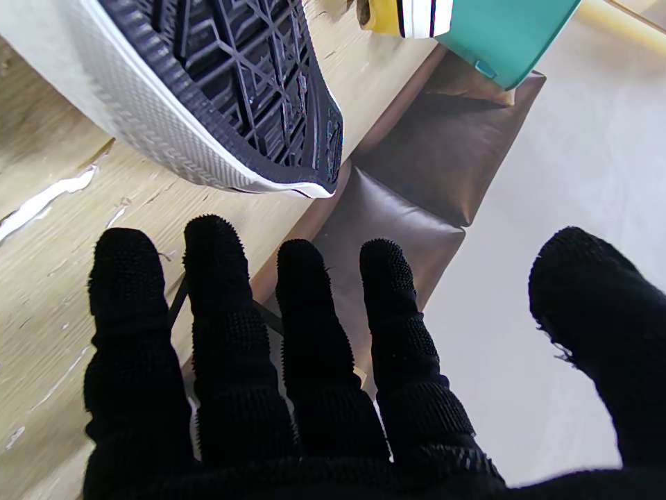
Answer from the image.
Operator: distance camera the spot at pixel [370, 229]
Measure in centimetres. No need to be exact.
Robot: 56 centimetres
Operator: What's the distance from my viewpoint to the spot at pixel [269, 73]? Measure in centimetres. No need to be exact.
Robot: 12 centimetres
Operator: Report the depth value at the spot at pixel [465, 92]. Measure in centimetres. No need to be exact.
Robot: 65 centimetres
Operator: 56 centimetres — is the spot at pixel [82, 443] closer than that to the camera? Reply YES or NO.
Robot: YES
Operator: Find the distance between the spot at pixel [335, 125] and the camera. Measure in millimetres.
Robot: 241 millimetres
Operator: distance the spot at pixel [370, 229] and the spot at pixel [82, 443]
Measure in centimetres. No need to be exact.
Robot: 41 centimetres
